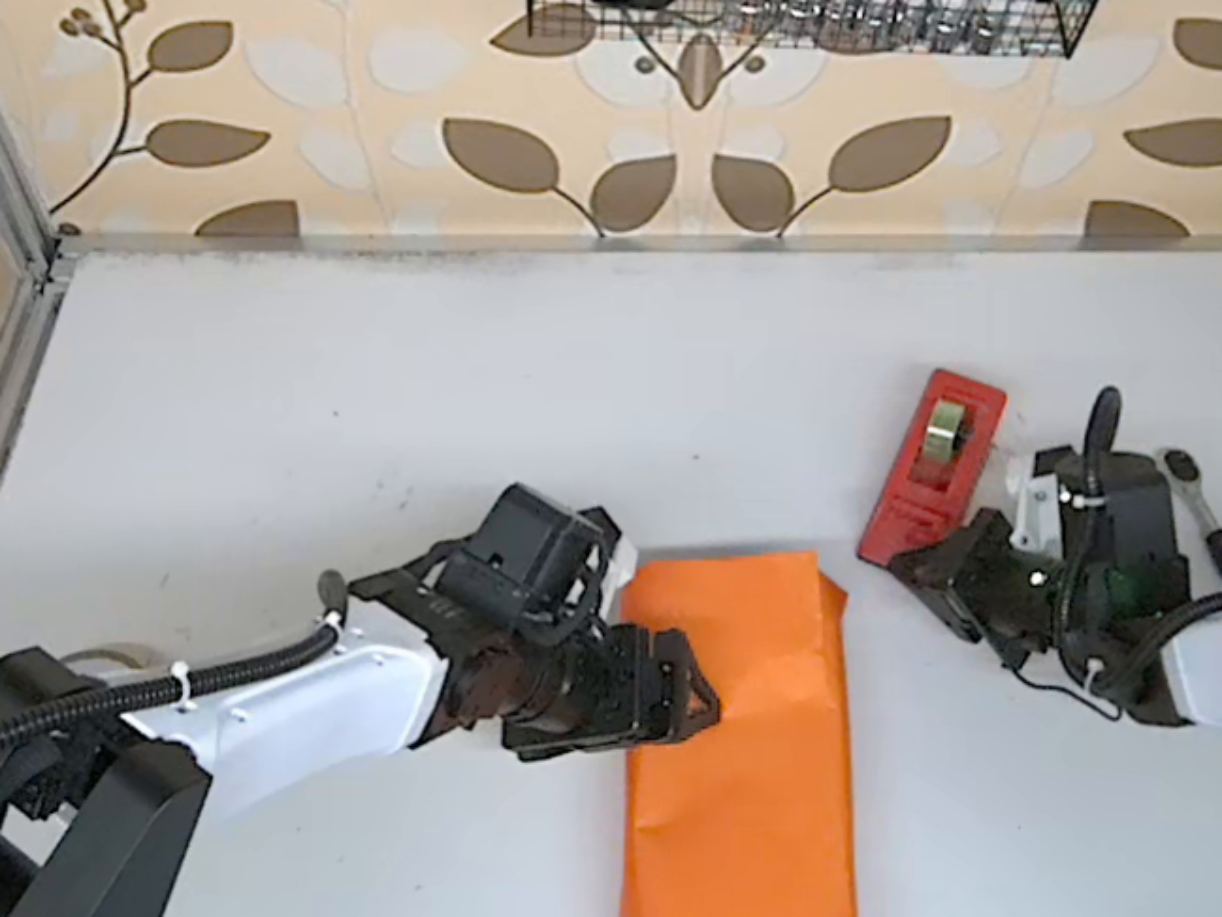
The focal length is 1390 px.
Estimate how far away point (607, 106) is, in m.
1.147
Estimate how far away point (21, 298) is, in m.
1.264
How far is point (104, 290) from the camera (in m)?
1.221
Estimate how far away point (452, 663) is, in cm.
64.6
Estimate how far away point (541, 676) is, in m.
0.765
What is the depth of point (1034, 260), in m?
1.220
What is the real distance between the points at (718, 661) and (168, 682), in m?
0.456
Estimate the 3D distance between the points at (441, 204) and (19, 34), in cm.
36.5
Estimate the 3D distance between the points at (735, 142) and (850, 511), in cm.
33.7
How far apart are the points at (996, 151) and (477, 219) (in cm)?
45.6
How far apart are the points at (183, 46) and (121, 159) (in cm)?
14.8
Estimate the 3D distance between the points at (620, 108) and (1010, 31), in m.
0.353
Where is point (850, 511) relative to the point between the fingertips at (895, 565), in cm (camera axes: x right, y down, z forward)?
-2.1, -3.3, 6.4
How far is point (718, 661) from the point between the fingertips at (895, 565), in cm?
16.9
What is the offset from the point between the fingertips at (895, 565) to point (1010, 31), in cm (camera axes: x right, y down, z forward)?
5.5, -35.8, -9.2
